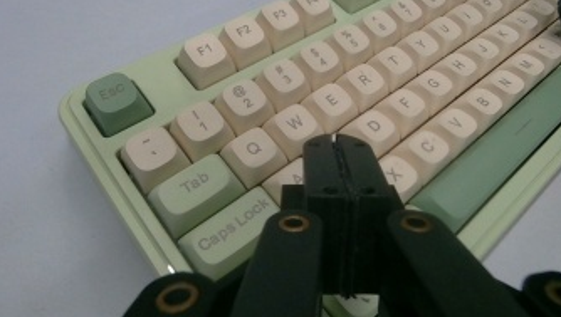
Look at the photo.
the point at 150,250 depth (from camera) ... 11.5 centimeters
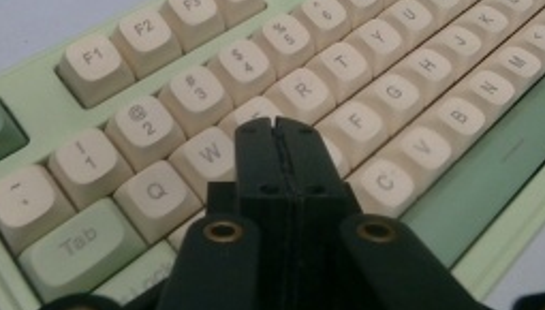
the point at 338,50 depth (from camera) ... 15.9 centimeters
